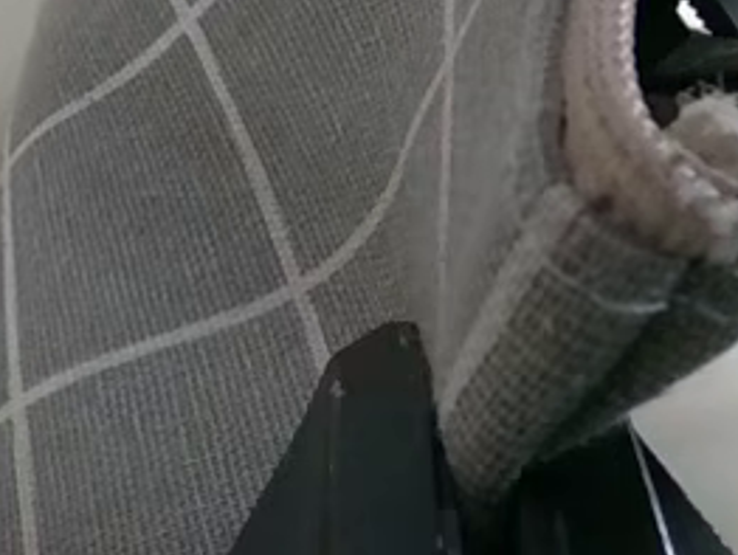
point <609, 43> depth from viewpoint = 0.067 metres
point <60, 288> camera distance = 0.140 metres
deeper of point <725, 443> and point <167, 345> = point <725, 443>
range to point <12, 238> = 0.152 metres
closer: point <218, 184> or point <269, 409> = point <269, 409>
